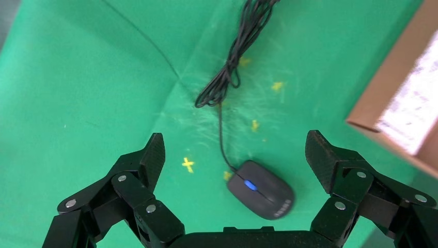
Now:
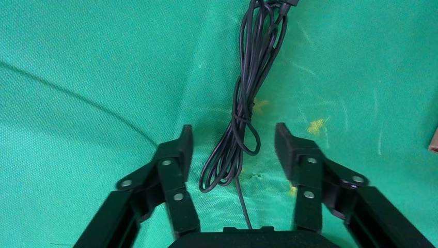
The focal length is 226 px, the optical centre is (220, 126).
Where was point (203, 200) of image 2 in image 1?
[194, 117]
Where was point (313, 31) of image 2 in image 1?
[286, 22]
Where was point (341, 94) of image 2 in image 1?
[297, 68]
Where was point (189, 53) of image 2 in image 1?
[208, 15]
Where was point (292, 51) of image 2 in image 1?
[271, 32]
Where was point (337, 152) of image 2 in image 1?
[287, 107]
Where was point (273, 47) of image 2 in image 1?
[260, 25]
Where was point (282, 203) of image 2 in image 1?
[245, 133]
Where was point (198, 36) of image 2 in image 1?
[216, 6]
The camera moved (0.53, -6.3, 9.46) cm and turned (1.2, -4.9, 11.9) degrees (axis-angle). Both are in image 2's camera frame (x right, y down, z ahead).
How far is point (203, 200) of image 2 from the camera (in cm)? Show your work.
In image 1: (194, 117)
Lens distortion: small
With the camera's turn undone = (194, 117) rotated by (-1.2, 4.9, -11.9) degrees = (213, 125)
Parallax in y = 125 - 200 = -75 px
Pixels from centre = 125 - 126 = -1 px
Depth = (focal length * move down - pixels from centre * move ahead) / parallax = (226 * (-6.3) - (-1) * 9.46) / (-75) = (-1423.8 - (-9.46)) / (-75) = -1414.34 / (-75) = 18.9 cm
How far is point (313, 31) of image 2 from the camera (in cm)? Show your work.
In image 1: (286, 22)
Lens distortion: small
With the camera's turn undone = (286, 22) rotated by (-1.2, 4.9, -11.9) degrees = (284, 12)
Parallax in x = 284 - 313 = -29 px
Pixels from centre = 284 - 220 = 64 px
Depth = (focal length * move right - pixels from centre * move ahead) / parallax = (226 * 0.53 - 64 * 9.46) / (-29) = (119.78 - 605.44) / (-29) = -485.66 / (-29) = 16.7 cm
